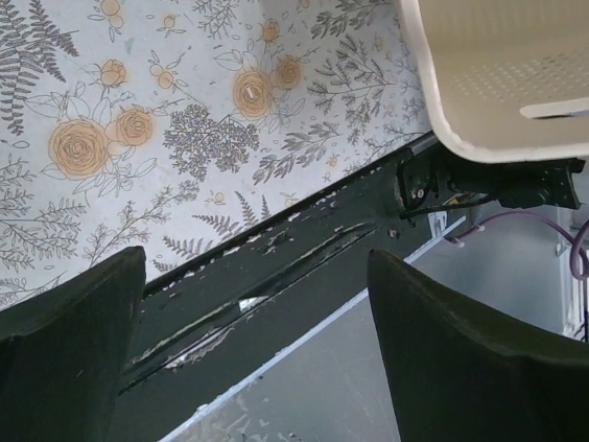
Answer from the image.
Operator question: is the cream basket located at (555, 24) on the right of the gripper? yes
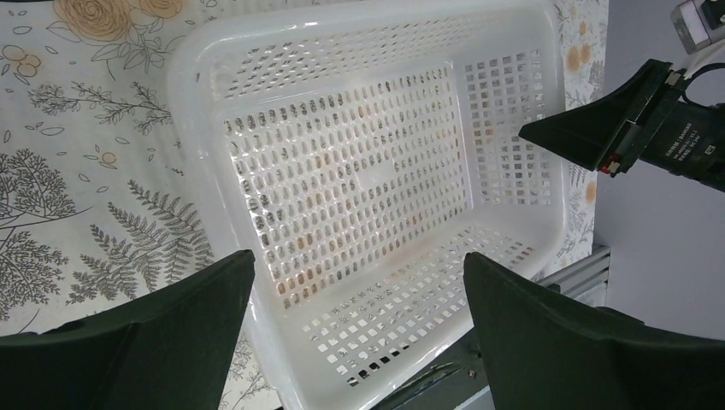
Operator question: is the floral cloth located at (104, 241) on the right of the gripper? no
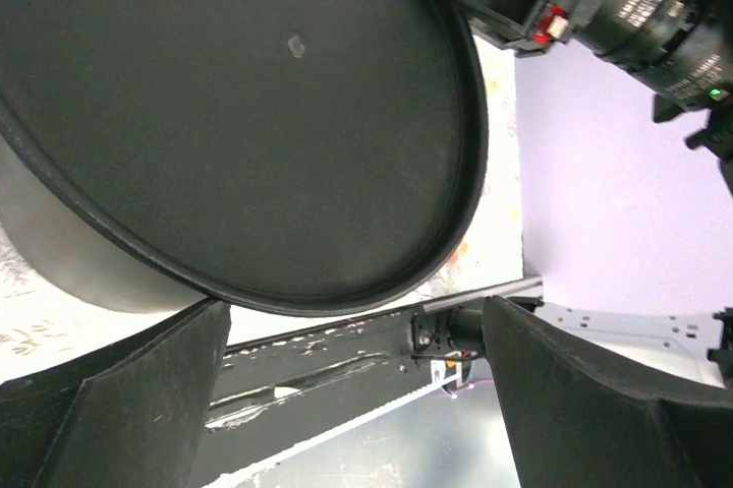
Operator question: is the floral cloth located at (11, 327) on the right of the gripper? no
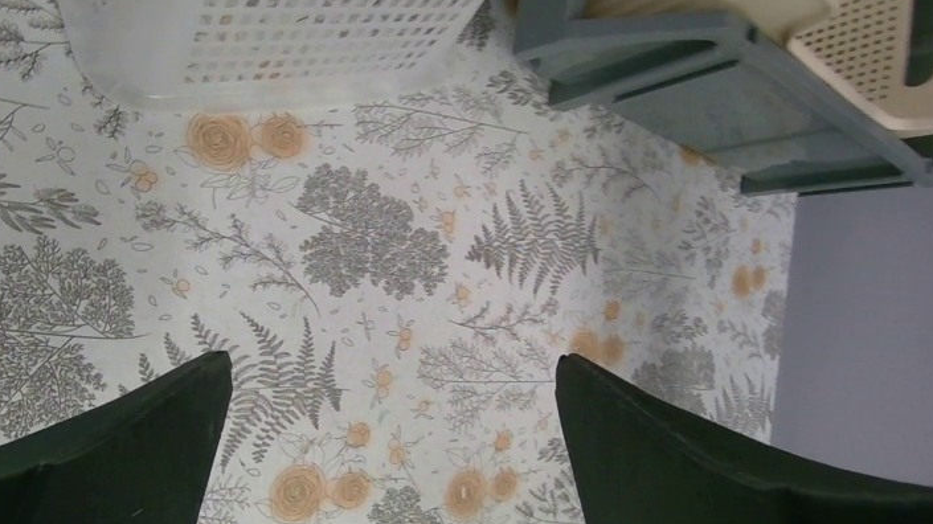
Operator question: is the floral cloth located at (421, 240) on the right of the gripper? yes
